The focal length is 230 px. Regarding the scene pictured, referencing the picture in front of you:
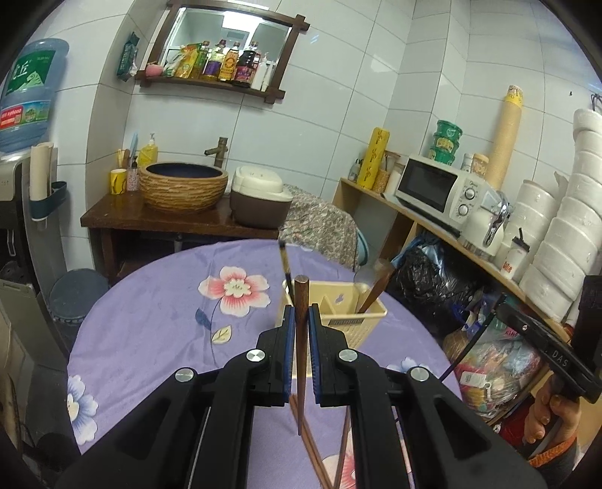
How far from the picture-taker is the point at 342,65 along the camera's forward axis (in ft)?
3.245

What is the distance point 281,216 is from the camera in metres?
0.846

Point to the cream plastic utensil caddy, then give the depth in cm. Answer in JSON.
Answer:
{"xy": [354, 320], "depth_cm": 28.5}

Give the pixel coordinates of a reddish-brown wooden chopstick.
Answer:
(301, 339)

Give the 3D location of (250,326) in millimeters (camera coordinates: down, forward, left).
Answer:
(138, 409, 95)

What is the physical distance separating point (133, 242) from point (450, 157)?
1.604m

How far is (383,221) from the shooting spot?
1.288m

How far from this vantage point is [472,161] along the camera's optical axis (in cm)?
75.8

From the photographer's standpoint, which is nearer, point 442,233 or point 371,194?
point 442,233

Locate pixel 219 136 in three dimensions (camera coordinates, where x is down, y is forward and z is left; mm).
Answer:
(-582, 1002, 409)

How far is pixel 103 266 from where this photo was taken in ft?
2.236

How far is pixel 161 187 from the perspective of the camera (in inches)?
25.88

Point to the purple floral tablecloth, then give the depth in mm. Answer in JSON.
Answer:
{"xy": [151, 320], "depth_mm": 335}

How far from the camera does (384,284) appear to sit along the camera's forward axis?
0.324 metres

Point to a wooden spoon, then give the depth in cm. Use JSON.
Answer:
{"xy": [376, 290], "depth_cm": 32.7}

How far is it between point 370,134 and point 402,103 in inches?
12.10

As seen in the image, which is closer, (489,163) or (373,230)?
(489,163)

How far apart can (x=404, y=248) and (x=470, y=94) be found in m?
1.124

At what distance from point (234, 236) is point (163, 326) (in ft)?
1.645

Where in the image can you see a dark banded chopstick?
(284, 263)

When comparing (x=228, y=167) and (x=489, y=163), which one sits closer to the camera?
(x=489, y=163)

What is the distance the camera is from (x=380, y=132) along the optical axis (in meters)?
1.082
